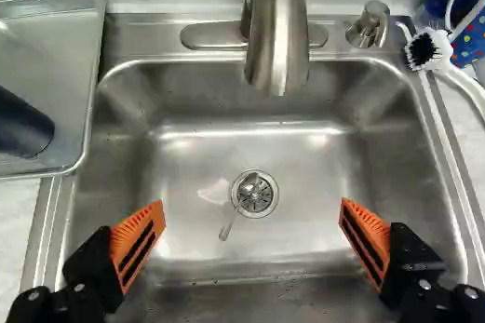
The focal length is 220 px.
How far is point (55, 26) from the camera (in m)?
0.38
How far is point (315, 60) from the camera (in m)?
0.40
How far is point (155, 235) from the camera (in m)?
0.17
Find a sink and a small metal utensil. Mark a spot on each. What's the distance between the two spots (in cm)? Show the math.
Sink: pixel (361, 139), depth ≈ 52.5 cm
Small metal utensil: pixel (239, 207), depth ≈ 51.3 cm
Offset in the image plane ≈ 32.7 cm
Depth offset = 52.5 - 51.3 = 1.2 cm
Distance = sqrt(offset in the image plane^2 + depth offset^2) = sqrt(32.7^2 + 1.2^2) = 32.7 cm
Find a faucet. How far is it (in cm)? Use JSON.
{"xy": [278, 22], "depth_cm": 15.7}
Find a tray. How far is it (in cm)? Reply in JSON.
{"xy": [41, 61], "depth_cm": 36.0}
